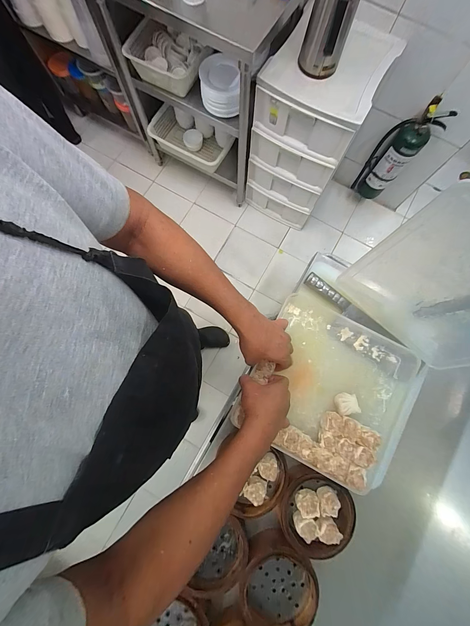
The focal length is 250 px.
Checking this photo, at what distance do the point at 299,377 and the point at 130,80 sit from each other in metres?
1.468

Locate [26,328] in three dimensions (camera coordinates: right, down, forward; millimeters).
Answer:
(-136, 10, 166)

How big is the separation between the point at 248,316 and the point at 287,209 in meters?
1.193

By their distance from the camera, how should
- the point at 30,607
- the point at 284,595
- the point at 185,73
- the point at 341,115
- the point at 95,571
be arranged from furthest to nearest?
1. the point at 185,73
2. the point at 341,115
3. the point at 284,595
4. the point at 95,571
5. the point at 30,607

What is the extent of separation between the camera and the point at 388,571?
1.757 ft

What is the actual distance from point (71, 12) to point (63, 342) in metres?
1.584

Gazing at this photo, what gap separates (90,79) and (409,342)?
1.799 m

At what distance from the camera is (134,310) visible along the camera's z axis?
261mm

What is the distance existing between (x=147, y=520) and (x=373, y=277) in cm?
53.8

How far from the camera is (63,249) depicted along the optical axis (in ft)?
0.646

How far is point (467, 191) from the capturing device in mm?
321

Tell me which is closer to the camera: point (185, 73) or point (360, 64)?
point (360, 64)

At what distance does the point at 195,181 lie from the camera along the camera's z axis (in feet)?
5.092

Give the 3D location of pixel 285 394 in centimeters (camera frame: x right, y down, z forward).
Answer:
(8.9, 14.4, 44.5)

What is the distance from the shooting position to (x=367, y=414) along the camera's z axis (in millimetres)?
529

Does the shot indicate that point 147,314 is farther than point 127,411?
Yes

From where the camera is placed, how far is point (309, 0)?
0.855 meters

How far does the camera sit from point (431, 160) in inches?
47.45

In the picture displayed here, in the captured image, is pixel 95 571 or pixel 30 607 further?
pixel 95 571

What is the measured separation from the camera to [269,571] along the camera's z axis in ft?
1.618

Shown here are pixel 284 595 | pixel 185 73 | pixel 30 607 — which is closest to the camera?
pixel 30 607

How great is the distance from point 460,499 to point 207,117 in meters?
1.523

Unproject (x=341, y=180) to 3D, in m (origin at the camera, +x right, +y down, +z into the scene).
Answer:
(0.650, -0.813, 1.519)
